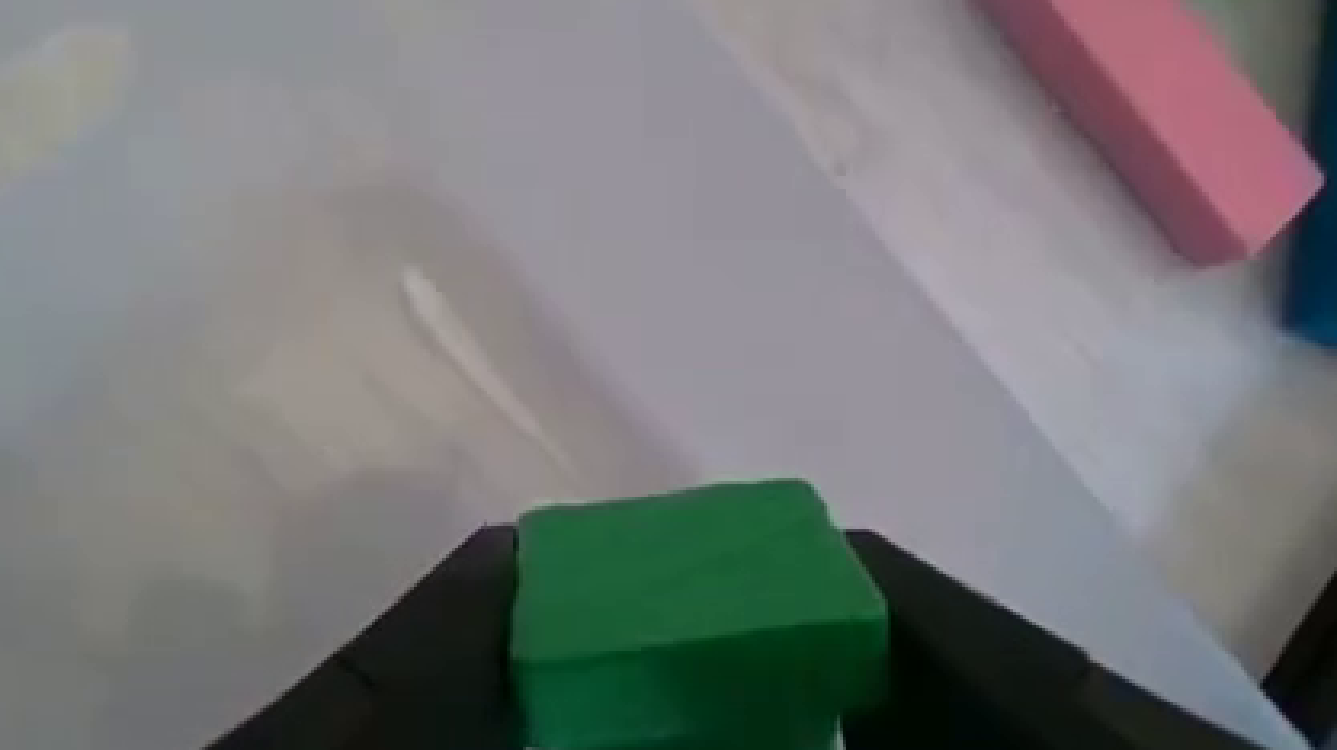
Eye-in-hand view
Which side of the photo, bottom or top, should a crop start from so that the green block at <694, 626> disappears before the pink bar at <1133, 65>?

bottom

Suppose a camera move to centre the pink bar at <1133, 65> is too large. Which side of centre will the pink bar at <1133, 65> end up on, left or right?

left

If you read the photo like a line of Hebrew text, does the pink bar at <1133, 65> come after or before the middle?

before

